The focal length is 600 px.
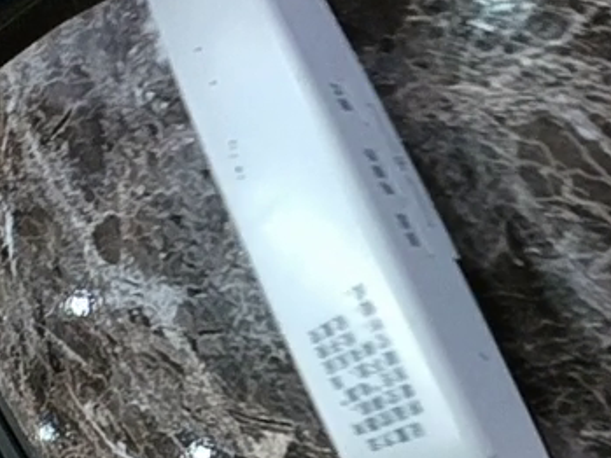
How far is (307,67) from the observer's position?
10.3 centimetres

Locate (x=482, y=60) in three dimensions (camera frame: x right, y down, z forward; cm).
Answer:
(3.2, -3.2, 10.6)

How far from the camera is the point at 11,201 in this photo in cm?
23.0

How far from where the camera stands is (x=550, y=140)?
0.099 m

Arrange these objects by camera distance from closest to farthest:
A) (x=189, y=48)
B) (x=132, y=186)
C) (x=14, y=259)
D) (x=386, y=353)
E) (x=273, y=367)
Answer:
1. (x=386, y=353)
2. (x=189, y=48)
3. (x=273, y=367)
4. (x=132, y=186)
5. (x=14, y=259)

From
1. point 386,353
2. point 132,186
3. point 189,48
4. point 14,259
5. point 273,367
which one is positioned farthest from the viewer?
point 14,259

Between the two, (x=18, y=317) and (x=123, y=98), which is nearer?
(x=123, y=98)

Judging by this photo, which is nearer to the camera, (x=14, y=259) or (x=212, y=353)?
(x=212, y=353)

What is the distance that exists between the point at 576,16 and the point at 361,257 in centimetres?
5.7

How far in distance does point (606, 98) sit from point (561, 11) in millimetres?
18

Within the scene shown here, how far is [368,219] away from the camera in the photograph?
3.74 inches

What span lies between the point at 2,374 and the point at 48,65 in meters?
0.145

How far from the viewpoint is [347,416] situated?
3.87 inches

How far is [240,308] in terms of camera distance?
149mm

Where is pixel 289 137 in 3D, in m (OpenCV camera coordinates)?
(-0.003, -0.016, 0.103)

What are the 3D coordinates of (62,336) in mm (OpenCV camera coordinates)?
(-92, 38, 211)

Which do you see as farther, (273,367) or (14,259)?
(14,259)

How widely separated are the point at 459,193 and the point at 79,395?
0.164 meters

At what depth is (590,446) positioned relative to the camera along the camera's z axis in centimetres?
9.7

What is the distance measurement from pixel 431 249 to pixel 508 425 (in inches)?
1.30

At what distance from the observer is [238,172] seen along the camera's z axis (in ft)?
0.362

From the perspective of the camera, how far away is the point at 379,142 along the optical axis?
0.108m

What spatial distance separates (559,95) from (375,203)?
39 mm
